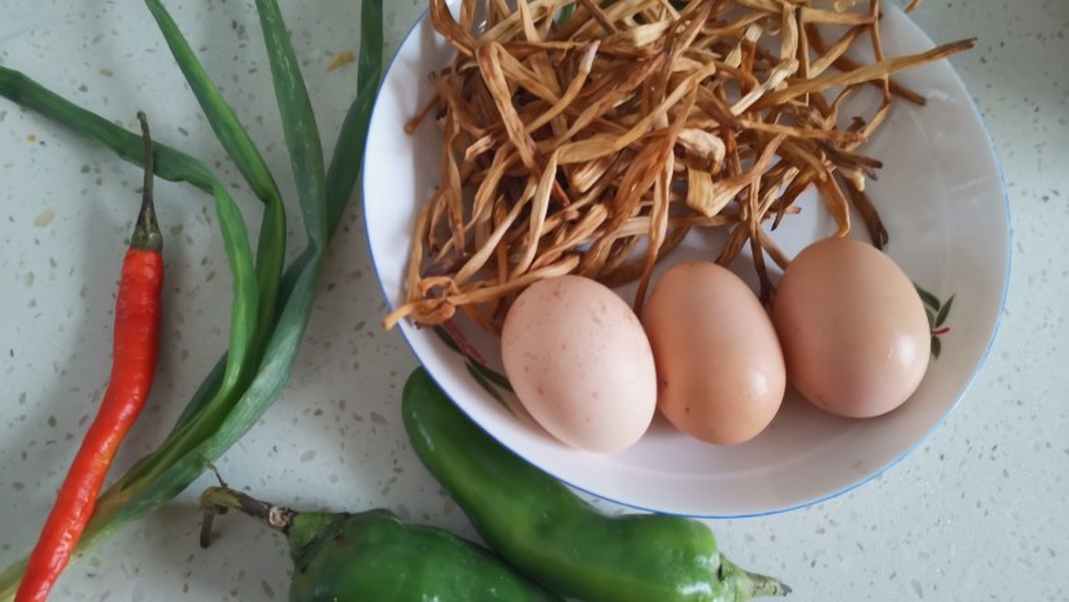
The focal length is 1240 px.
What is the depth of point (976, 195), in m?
0.396
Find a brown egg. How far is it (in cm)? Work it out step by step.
Location: (851, 328)
Endpoints: (818, 242), (883, 413)
Size in pixels = √((883 − 818)² + (413 − 242)²) = 183 px
Actual size ≈ 5.3 cm
Distance from the camera = focal length × actual size / size in pixels = 1240 × 5.3 / 183 = 35.9 cm
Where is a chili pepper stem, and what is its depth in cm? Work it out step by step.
Location: (148, 207)
Endpoints: (143, 111), (147, 250)
Size in pixels = √((147 − 143)² + (250 − 111)²) = 139 px
Actual size ≈ 4.5 cm
Distance from the camera = focal length × actual size / size in pixels = 1240 × 4.5 / 139 = 40.1 cm
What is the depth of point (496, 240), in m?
0.377
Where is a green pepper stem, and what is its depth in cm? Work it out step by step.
Location: (244, 506)
Endpoints: (200, 506), (296, 516)
Size in pixels = √((296 − 200)² + (516 − 506)²) = 97 px
Actual size ≈ 2.9 cm
Distance from the camera = focal length × actual size / size in pixels = 1240 × 2.9 / 97 = 37.1 cm
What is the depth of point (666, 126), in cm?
38.0
